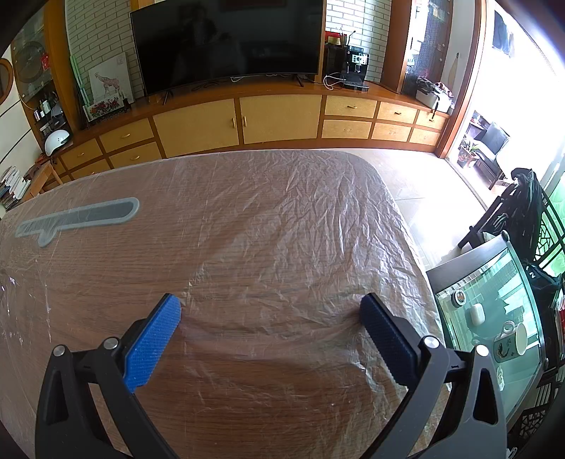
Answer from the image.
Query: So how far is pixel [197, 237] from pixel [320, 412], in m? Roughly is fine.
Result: My estimate is 0.12 m.
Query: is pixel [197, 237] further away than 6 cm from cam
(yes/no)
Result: yes
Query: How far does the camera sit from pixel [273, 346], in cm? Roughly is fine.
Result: The depth is 10 cm.
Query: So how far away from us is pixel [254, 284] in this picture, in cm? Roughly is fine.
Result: Close to 12 cm.
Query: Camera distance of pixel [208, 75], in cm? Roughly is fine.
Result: Looks like 111 cm.
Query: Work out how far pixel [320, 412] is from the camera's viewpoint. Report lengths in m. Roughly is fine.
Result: Its depth is about 0.08 m.
